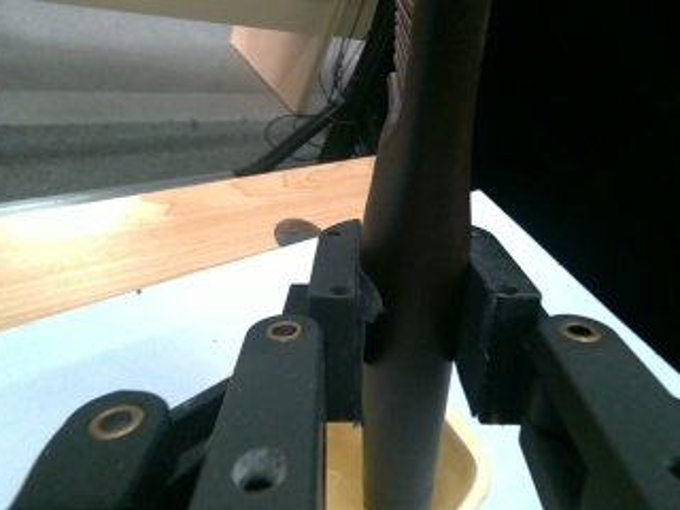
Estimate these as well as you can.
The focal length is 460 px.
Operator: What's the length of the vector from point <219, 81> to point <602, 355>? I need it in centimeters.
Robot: 204.4 cm
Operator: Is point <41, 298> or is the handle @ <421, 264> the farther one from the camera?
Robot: point <41, 298>
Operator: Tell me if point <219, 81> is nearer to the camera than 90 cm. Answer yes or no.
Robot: no
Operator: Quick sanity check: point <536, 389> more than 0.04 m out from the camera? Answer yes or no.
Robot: yes
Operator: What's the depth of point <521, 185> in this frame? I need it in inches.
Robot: 45.5 in
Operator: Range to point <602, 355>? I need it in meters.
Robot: 0.066 m
